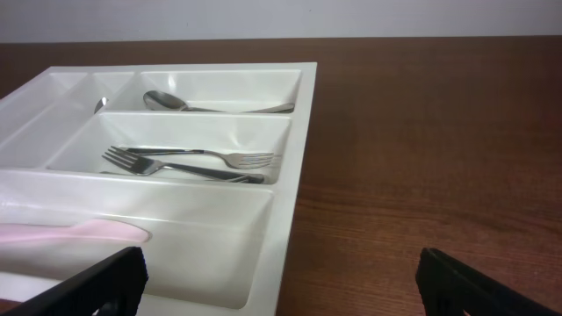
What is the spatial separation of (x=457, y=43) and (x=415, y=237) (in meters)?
0.428

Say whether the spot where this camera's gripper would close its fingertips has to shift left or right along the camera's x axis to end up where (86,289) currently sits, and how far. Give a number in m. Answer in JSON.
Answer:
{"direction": "left", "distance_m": 0.046}

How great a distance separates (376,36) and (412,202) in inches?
15.87

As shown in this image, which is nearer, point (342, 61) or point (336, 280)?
point (336, 280)

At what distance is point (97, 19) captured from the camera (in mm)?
643

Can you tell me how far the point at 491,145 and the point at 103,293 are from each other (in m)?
0.377

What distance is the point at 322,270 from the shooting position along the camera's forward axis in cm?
23.2

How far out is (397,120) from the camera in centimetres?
36.2

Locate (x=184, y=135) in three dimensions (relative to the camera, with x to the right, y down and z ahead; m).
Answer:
(-0.113, -0.026, 0.343)

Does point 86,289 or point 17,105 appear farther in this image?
point 17,105

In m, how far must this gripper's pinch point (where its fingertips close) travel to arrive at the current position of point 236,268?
0.158

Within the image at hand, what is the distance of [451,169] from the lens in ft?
0.971

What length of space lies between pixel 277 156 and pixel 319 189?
6.3 centimetres

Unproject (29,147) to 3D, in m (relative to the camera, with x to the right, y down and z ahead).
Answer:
(-0.309, -0.011, 0.350)

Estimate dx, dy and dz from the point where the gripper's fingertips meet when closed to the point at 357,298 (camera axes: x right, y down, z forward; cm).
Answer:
(6.0, 7.2, 11.8)

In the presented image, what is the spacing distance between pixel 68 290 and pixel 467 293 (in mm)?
95

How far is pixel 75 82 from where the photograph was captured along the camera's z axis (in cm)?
44.7

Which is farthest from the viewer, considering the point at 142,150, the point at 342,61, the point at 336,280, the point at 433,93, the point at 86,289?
the point at 342,61

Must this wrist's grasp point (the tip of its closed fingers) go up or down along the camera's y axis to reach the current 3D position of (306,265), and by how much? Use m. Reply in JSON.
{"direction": "down", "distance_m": 0.055}

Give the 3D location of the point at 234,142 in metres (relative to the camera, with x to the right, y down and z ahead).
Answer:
(-0.052, -0.017, 0.335)

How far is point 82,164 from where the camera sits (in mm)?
321

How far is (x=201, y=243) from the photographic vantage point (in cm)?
25.6

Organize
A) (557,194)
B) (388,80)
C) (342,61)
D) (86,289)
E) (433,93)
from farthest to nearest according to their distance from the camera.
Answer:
(342,61) → (388,80) → (433,93) → (557,194) → (86,289)

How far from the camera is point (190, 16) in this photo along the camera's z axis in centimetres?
59.8

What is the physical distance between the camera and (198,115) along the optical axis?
0.326 meters

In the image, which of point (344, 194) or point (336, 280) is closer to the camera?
point (336, 280)
